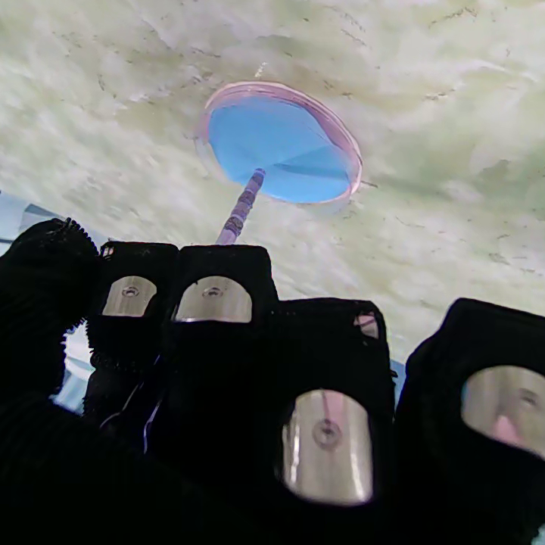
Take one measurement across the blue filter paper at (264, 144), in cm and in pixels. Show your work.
Real span ~ 7.8 cm
Opposite edges: (208, 127), (347, 169)
Span in pixels = sqrt((347 - 208)**2 + (169 - 127)**2) = 145 px
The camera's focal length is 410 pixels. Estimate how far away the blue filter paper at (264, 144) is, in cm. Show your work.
Depth = focal length * real span / span in pixels = 410 * 7.8 / 145 = 22.1 cm
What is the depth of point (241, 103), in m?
0.199
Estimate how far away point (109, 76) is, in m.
0.231
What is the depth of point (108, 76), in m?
0.229
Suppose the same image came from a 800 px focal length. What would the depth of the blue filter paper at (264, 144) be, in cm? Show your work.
Depth = focal length * real span / span in pixels = 800 * 7.8 / 145 = 43.0 cm
